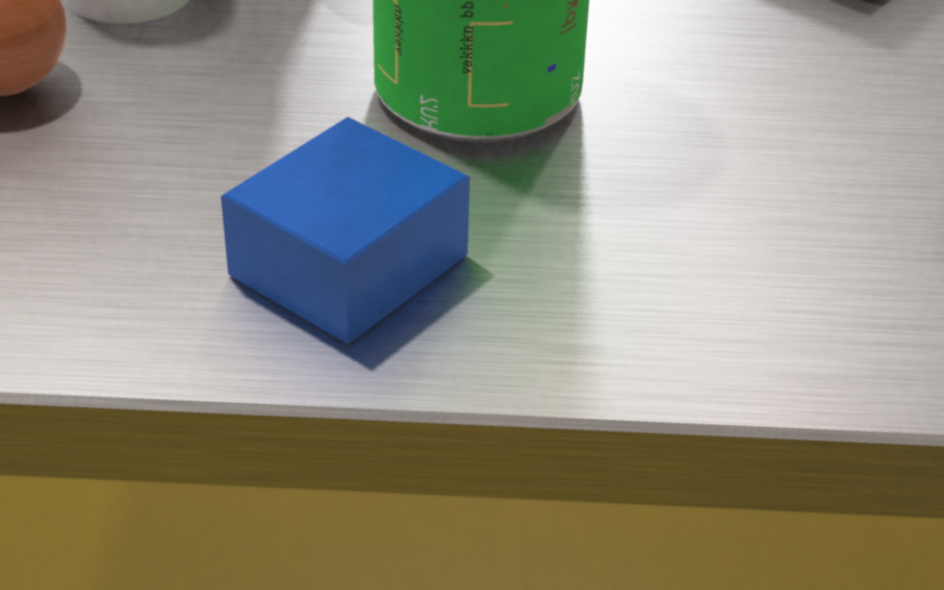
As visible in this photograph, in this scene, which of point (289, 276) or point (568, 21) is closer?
point (289, 276)

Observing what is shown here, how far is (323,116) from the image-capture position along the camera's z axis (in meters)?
0.500

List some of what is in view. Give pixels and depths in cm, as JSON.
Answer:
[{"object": "block", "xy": [346, 227], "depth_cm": 41.2}]

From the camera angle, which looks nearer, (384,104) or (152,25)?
(384,104)

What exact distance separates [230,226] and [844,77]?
216 mm

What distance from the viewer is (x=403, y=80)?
48.4 centimetres

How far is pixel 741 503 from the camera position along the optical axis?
0.415 m

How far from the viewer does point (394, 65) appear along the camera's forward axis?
0.484 m

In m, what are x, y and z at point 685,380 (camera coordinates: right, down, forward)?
(0.054, 0.022, 0.412)

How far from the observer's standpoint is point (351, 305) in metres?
0.412

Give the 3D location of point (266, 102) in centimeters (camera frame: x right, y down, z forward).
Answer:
(-6.4, -6.0, 50.5)

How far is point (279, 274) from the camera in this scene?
423 mm

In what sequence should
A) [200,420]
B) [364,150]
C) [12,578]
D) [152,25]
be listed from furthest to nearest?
[12,578] → [152,25] → [364,150] → [200,420]

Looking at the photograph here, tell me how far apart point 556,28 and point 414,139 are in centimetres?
5.6

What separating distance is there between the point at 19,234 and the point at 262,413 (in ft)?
0.331

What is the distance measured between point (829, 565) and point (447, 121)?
106.9 centimetres

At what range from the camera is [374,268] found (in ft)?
1.354

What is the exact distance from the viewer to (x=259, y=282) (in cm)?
43.1
